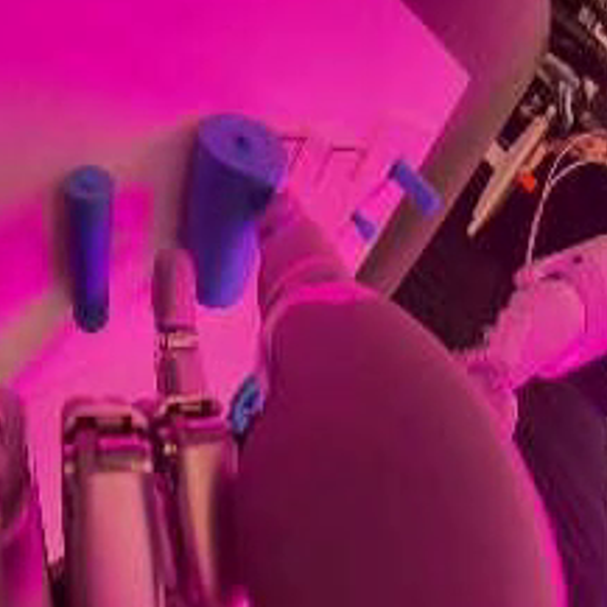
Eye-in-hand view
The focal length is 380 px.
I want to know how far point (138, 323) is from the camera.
I'd say 169 mm.

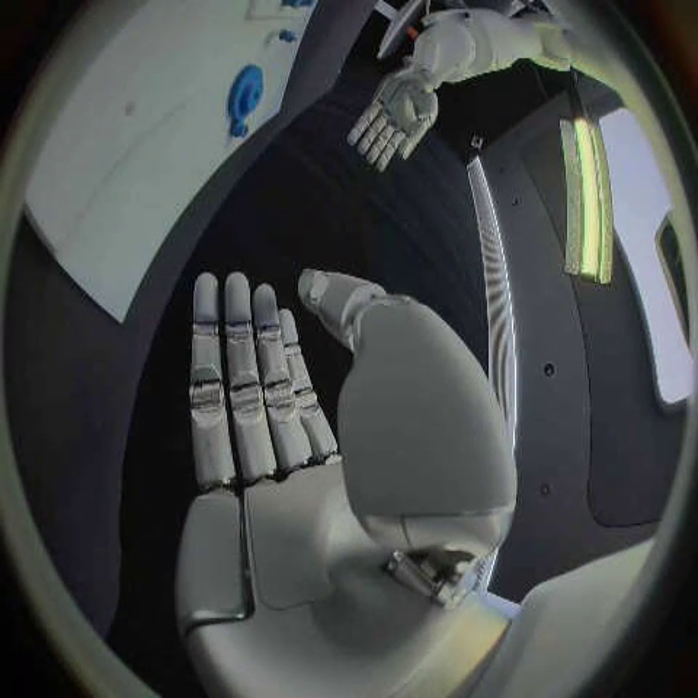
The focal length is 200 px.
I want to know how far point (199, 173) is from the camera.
I'd say 165 mm.

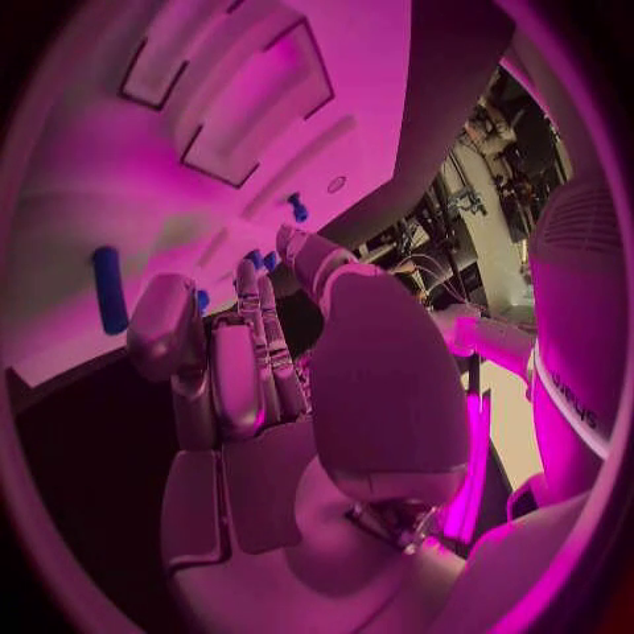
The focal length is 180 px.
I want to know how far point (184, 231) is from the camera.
I'd say 110 mm.

